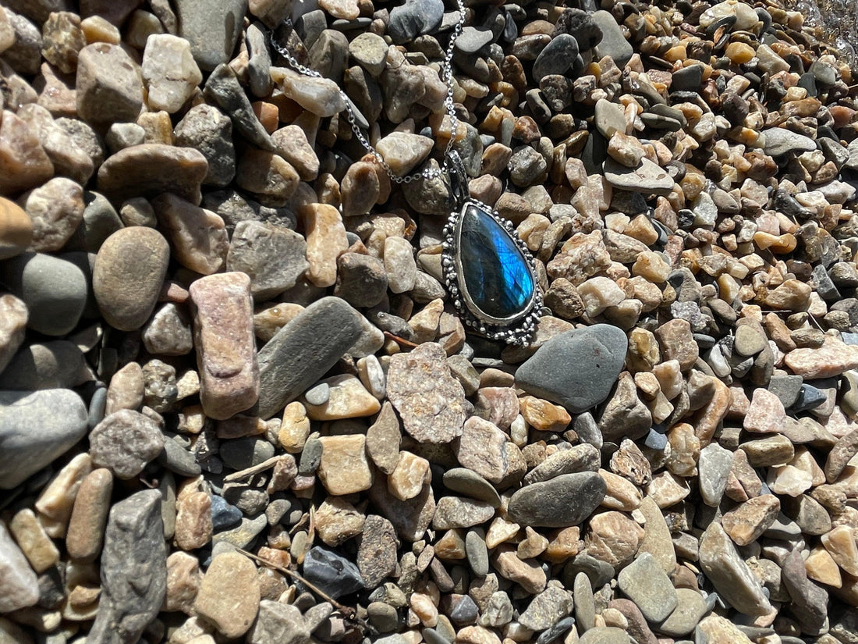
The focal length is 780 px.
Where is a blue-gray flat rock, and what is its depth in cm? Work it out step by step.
Location: (305, 351)
Endpoints: (259, 414), (348, 304)
Span in pixels = sqrt((348 - 259)**2 + (414 - 304)**2) = 141 px
Actual span ~ 3.2 cm
Distance from the camera = focal length * actual span / span in pixels = 780 * 3.2 / 141 = 17.7 cm
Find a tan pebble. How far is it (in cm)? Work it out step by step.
Location: (225, 343)
Endpoints: (220, 274), (228, 417)
Span in pixels = sqrt((228 - 220)**2 + (417 - 274)**2) = 143 px
Actual span ~ 3.0 cm
Distance from the camera = focal length * actual span / span in pixels = 780 * 3.0 / 143 = 16.4 cm
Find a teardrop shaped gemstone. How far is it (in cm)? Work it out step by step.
Location: (491, 268)
Endpoints: (469, 201), (511, 320)
Span in pixels = sqrt((511 - 469)**2 + (320 - 201)**2) = 126 px
Actual span ~ 3.5 cm
Distance from the camera = focal length * actual span / span in pixels = 780 * 3.5 / 126 = 21.7 cm
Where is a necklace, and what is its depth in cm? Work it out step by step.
Location: (466, 229)
Endpoints: (289, 20), (529, 340)
Span in pixels = sqrt((529 - 289)**2 + (340 - 20)**2) = 400 px
Actual span ~ 11.1 cm
Distance from the camera = focal length * actual span / span in pixels = 780 * 11.1 / 400 = 21.6 cm
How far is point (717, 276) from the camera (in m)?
0.266
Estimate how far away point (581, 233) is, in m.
0.244
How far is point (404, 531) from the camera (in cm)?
18.6
